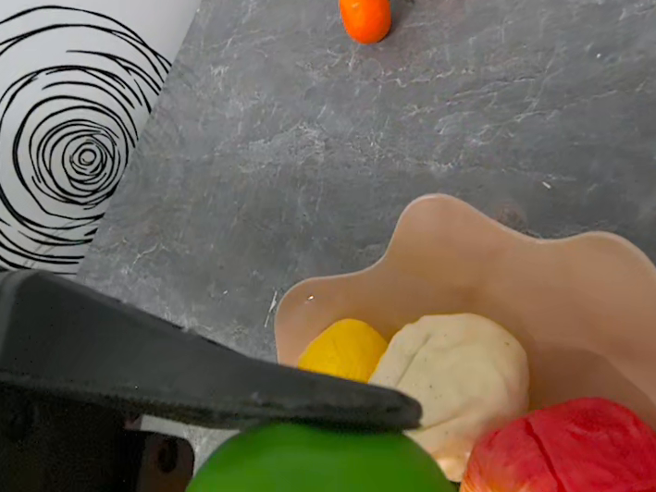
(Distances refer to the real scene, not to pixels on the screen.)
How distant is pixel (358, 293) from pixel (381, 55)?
Approx. 19.7 centimeters
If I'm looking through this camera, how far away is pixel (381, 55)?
Approx. 45.3 centimeters
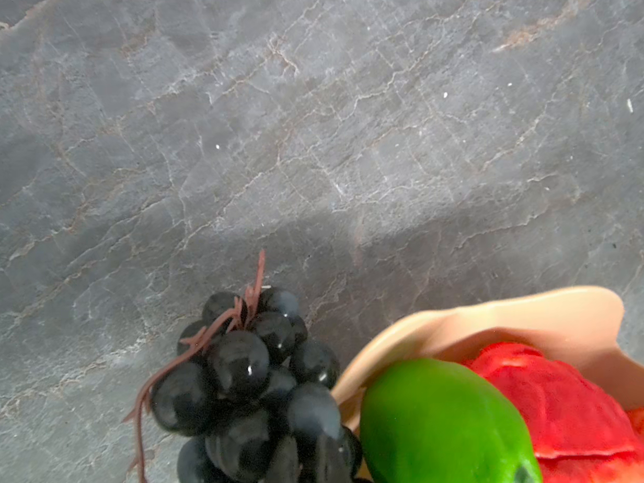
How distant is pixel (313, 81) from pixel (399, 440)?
Approx. 16.7 centimeters
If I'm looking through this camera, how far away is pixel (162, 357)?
Approx. 16.9 centimeters
